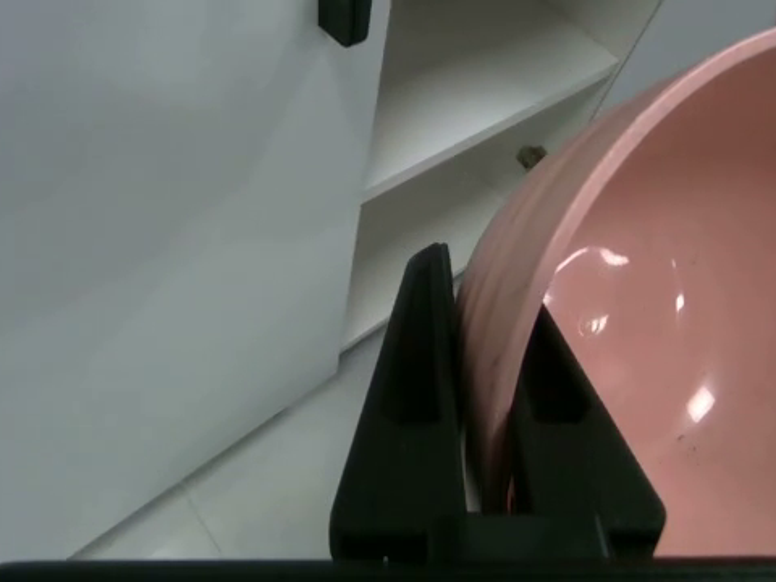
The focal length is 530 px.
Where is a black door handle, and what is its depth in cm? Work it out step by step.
Position in the image: (343, 26)
Opposite edges: (319, 23), (369, 23)
Size in the image = 369 - 319 = 50 px
Actual size ≈ 2.3 cm
Depth = focal length * actual size / size in the image = 530 * 2.3 / 50 = 24.4 cm
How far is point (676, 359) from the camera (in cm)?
17.7
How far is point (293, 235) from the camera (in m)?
0.355
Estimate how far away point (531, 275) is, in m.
0.088
